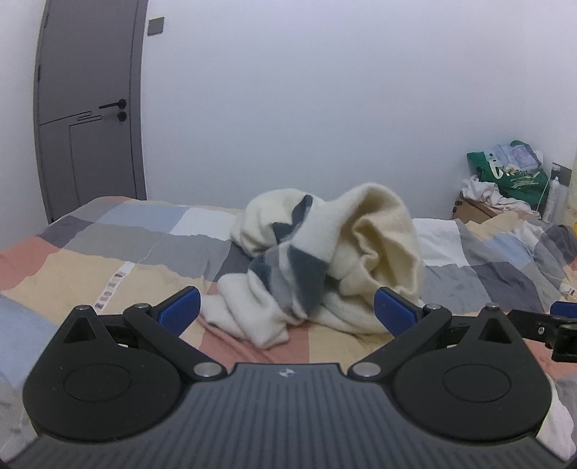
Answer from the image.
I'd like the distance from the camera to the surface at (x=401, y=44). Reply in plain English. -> The surface at (x=401, y=44) has a depth from the camera of 93.3 cm.
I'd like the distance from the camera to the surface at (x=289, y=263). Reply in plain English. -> The surface at (x=289, y=263) has a depth from the camera of 41.2 cm.
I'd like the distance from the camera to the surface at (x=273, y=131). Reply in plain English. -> The surface at (x=273, y=131) has a depth from the camera of 115.0 cm.
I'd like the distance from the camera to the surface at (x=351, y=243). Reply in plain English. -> The surface at (x=351, y=243) has a depth from the camera of 40.2 cm.
